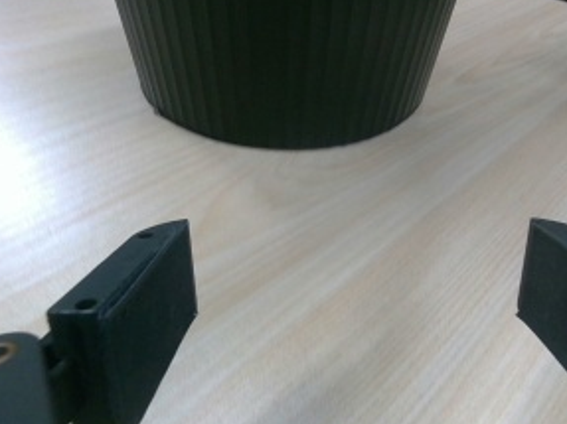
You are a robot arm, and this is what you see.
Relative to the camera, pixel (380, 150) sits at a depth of 24.3 cm.
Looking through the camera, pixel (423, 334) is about 16.1 cm away.
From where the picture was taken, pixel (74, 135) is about 24.7 cm away.
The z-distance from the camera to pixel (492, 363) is 15.2 cm.
